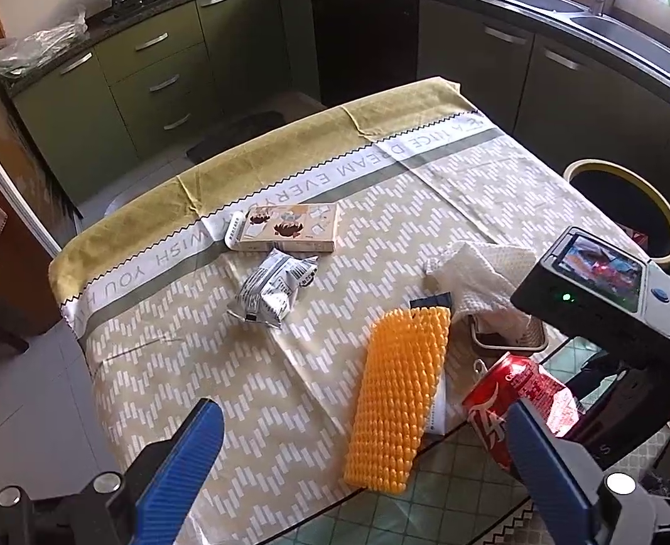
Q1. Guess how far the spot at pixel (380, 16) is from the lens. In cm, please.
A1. 111.0 centimeters

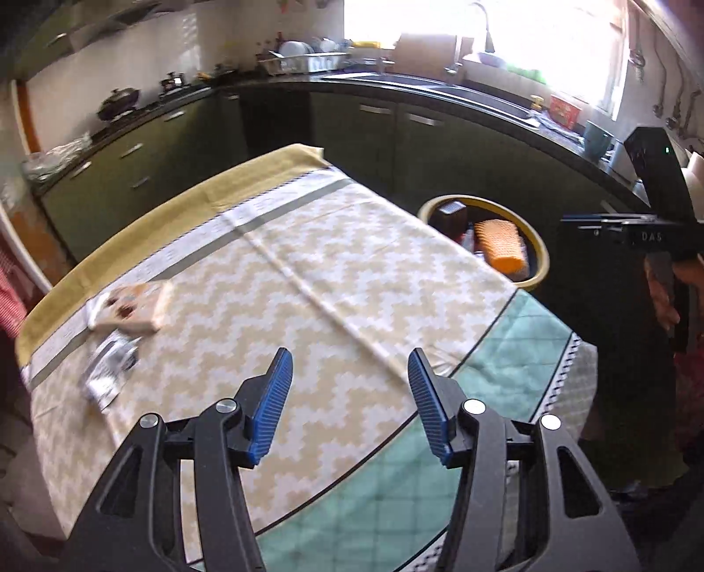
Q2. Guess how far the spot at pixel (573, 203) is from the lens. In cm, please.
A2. 48.6 centimeters

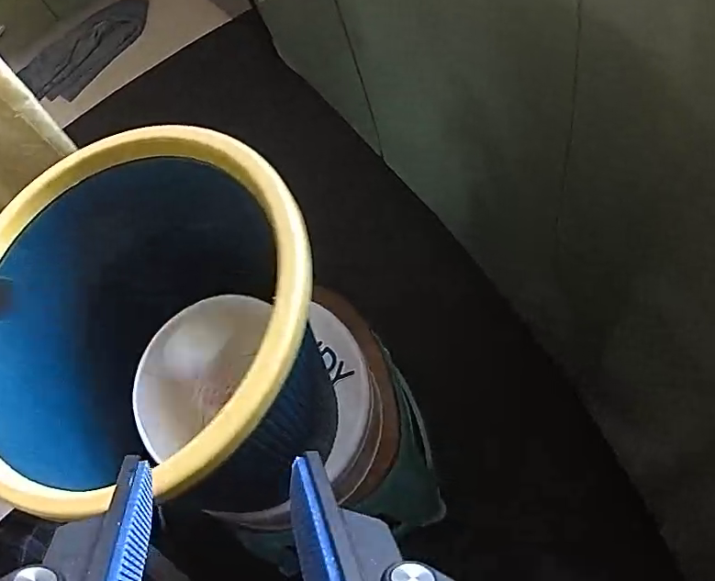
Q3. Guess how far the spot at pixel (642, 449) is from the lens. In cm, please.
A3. 63.4 centimeters

